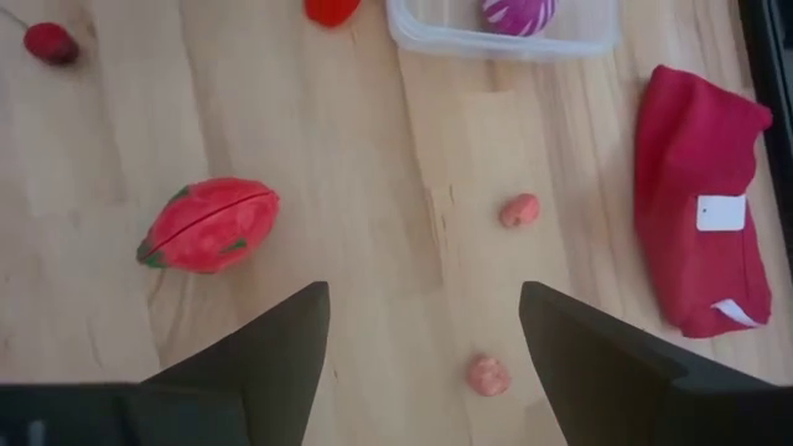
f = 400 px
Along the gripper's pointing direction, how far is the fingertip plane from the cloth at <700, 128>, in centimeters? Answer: 24.4 centimeters.
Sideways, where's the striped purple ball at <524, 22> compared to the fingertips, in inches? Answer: Right: 3.3 inches.
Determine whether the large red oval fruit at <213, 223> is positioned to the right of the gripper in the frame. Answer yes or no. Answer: No.
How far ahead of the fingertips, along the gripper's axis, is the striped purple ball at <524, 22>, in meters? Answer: 0.224 meters.
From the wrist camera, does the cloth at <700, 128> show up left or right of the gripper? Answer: Right.
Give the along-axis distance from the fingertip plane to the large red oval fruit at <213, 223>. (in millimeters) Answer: 94 millimeters.
